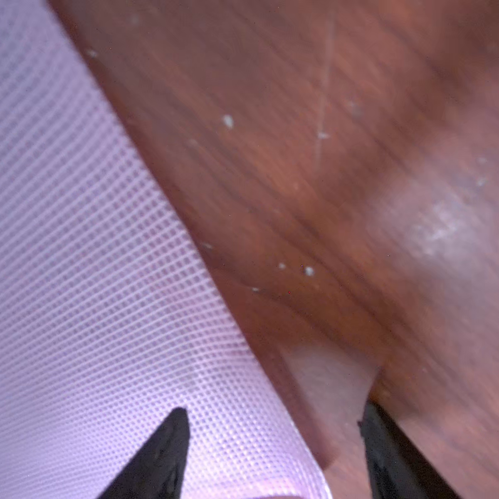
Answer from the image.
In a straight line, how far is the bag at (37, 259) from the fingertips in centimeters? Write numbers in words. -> Nine centimetres.
